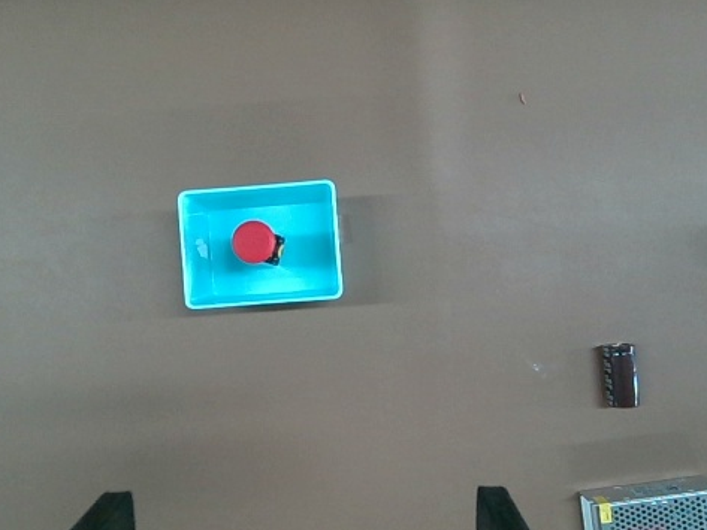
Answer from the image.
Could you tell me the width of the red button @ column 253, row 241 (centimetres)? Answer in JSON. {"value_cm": 4}
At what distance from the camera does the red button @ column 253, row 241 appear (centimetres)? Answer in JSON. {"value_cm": 52}
